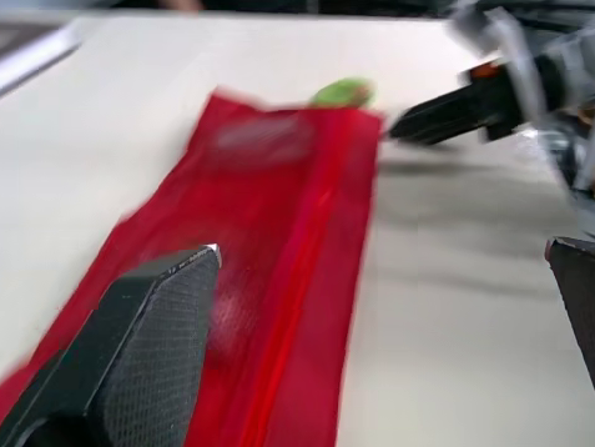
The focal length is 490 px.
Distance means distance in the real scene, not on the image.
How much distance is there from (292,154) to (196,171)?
7.5cm

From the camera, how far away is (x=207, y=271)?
98 millimetres

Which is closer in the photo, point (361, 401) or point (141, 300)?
point (141, 300)

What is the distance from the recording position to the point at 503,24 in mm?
343

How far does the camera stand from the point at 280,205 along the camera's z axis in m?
0.340

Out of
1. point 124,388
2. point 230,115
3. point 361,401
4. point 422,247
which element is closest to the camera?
point 124,388

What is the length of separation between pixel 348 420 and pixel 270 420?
0.040 m

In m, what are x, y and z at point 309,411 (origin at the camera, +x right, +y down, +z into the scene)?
(0.006, 0.090, 0.236)

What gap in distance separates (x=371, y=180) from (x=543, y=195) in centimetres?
13.5

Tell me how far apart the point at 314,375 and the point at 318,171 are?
0.157 m

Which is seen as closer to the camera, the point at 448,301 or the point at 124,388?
the point at 124,388

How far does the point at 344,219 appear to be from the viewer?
33.2 centimetres

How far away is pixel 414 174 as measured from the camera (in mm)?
393

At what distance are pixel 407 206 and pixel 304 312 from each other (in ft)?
0.444

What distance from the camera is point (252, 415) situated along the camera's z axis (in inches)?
8.95

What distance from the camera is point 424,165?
40.1 cm

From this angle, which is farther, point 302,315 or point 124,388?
point 302,315

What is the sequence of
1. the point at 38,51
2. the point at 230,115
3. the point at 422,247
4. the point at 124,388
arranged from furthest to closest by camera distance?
the point at 38,51 → the point at 230,115 → the point at 422,247 → the point at 124,388

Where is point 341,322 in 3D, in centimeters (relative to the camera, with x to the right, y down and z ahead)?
(2.5, 5.6, 27.7)

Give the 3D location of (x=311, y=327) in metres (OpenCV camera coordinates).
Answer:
(0.008, 0.057, 0.268)

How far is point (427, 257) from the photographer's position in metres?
0.321

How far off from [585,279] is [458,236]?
10.18 inches

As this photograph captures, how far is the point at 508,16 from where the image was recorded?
0.347 m
